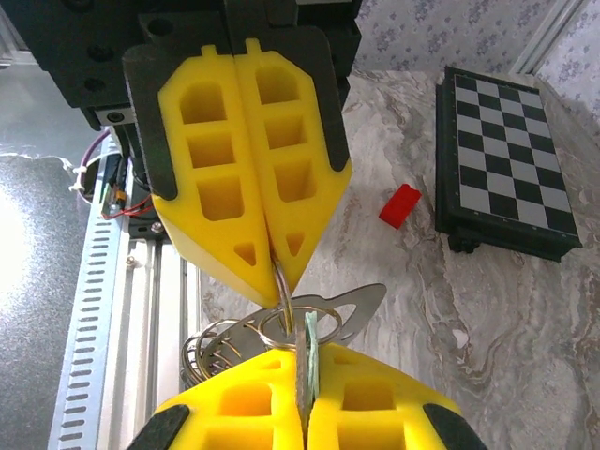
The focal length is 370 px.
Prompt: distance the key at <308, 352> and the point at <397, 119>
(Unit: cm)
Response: approx 61.9 cm

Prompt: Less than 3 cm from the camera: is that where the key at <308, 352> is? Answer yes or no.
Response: No

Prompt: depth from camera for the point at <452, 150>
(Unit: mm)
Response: It's roughly 546 mm from the lens.

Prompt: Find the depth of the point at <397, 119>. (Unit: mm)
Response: 634 mm.

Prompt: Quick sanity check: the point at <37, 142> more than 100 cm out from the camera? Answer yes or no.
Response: No

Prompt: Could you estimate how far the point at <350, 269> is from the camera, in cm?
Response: I'd estimate 45.4 cm.

